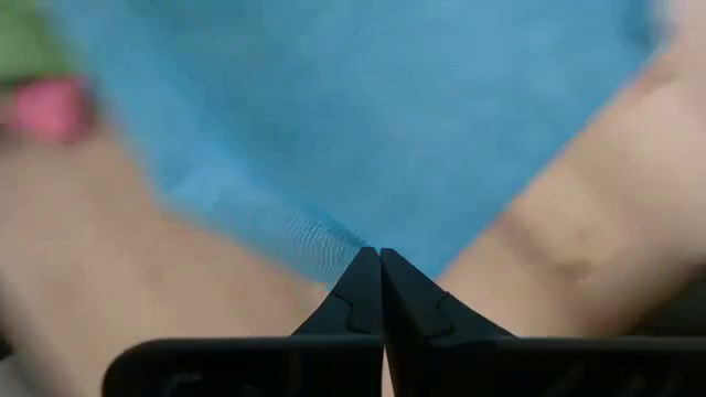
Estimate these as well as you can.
real distance pixel (198,276) to pixel (114,149): 117 millimetres.
depth at pixel (506,146): 237 millimetres.
pixel (114,149) range from camera: 268 millimetres.
viewer distance to pixel (696,301): 212 millimetres.
estimated 3D distance, pixel (696,301) to pixel (368,159): 216 millimetres.
depth of pixel (368,159): 240 millimetres.
distance from camera to pixel (188,122): 255 millimetres.
